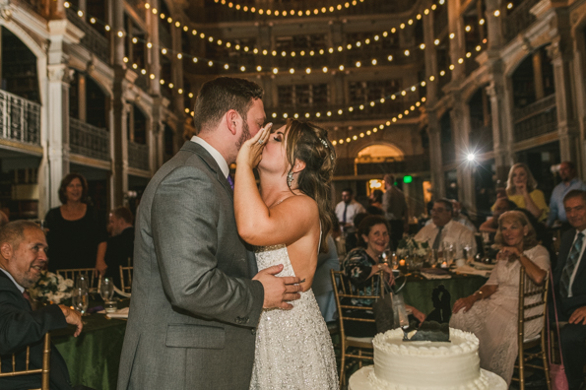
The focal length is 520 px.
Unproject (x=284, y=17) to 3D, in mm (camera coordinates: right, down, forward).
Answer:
(-428, -8495, 24312)

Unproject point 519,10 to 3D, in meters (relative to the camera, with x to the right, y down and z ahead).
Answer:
(5.62, -4.60, 12.84)

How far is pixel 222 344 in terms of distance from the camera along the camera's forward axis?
159 centimetres

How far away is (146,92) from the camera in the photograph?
17.0 meters

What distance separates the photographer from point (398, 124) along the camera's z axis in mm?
24885

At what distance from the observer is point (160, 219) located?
1.47m

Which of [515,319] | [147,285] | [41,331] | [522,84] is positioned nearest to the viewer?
[147,285]

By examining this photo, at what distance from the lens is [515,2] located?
45.5 feet

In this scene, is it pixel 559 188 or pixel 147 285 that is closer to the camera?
pixel 147 285

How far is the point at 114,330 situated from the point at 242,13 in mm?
22857

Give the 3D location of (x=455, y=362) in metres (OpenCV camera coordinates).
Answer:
(0.34, 0.36, 1.13)

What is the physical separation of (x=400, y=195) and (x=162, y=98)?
35.4ft

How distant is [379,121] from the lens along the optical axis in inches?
967

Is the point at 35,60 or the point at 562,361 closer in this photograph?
the point at 562,361

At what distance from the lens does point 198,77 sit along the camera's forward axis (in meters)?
24.1

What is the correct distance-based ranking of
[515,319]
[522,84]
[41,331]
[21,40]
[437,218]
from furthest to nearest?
1. [522,84]
2. [21,40]
3. [437,218]
4. [515,319]
5. [41,331]

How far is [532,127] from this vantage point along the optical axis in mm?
12894

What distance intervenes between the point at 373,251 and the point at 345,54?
20.9 metres

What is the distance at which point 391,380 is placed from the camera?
116 centimetres

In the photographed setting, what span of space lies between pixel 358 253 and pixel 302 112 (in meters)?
21.1

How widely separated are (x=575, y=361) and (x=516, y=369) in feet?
2.37

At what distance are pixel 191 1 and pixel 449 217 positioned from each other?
68.9ft

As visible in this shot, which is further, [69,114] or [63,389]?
[69,114]
